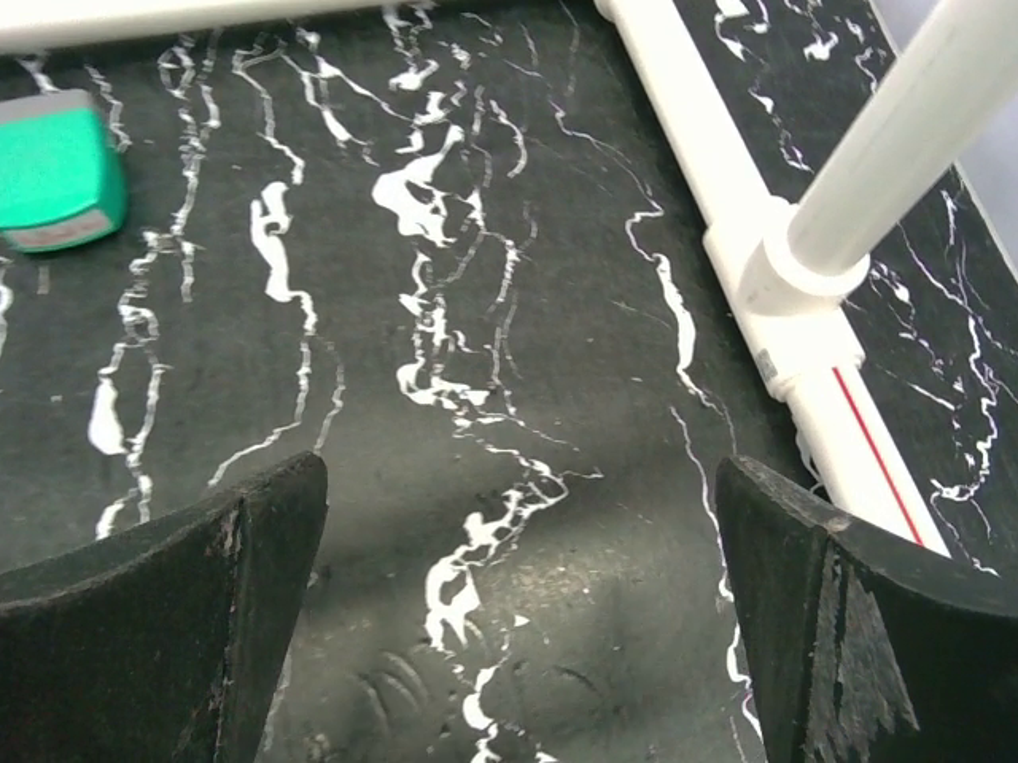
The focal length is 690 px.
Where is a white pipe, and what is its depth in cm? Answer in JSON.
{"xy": [982, 43], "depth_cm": 14.0}
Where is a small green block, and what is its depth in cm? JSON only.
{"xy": [40, 159], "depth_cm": 23.1}
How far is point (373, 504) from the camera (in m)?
0.22
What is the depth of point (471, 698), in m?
0.20
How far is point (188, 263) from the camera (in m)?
0.24
